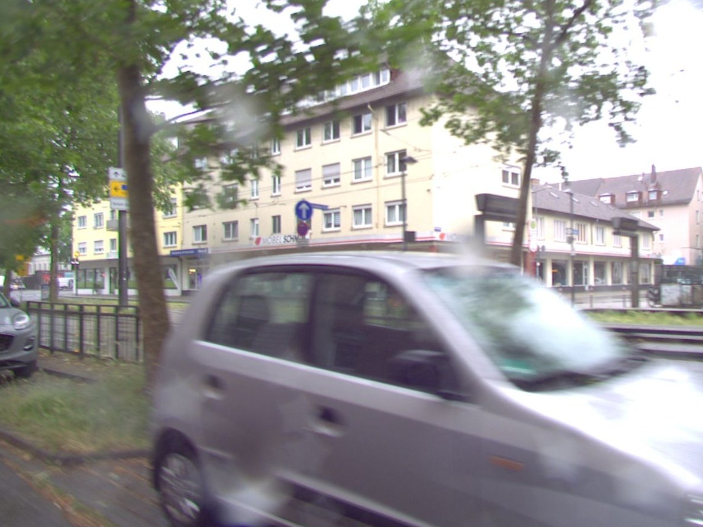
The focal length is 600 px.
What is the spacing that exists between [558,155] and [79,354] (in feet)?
34.6

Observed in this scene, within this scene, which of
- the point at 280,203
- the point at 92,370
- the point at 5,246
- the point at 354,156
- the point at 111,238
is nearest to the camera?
the point at 92,370

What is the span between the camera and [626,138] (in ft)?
40.3

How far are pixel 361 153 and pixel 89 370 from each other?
91.2 ft

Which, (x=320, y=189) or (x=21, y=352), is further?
(x=320, y=189)

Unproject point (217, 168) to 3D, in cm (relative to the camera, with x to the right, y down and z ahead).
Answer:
(-157, -110, 743)

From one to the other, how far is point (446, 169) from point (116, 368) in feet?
84.8

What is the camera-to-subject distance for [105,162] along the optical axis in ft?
119

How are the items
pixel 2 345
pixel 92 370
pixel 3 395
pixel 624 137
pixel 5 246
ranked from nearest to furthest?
pixel 3 395, pixel 2 345, pixel 92 370, pixel 624 137, pixel 5 246

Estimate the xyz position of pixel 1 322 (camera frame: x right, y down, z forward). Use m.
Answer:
(-4.96, 0.83, 9.31)

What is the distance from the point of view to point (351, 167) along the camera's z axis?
121ft

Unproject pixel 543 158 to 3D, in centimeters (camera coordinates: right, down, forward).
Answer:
(453, -242, 1356)

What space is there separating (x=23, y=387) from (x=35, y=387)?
24 cm

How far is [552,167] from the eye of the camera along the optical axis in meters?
13.5

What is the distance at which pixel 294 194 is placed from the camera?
134 feet

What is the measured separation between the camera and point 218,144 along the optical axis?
7.28 metres

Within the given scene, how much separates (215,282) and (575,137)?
456 inches

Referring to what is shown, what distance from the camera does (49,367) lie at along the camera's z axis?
34.0ft

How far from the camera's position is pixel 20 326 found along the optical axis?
9408 mm

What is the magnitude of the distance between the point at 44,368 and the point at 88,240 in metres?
60.4

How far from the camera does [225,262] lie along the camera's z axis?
11.8ft

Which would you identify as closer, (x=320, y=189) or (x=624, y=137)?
(x=624, y=137)

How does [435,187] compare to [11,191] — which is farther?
[435,187]
